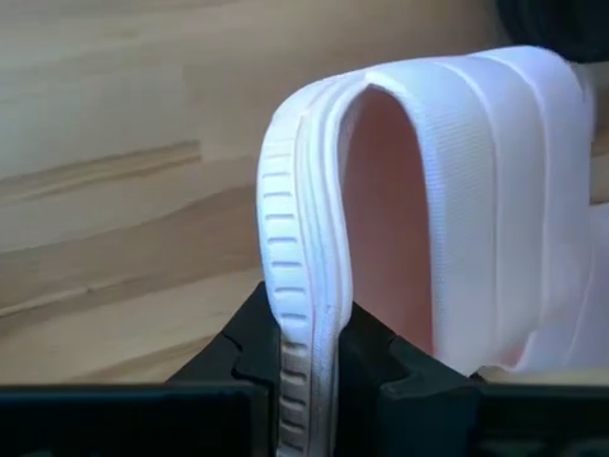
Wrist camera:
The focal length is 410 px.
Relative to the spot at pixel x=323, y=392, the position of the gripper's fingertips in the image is higher.
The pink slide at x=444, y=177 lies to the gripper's right.
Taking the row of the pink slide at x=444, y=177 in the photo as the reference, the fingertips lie below it.
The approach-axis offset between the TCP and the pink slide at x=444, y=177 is 8 mm.
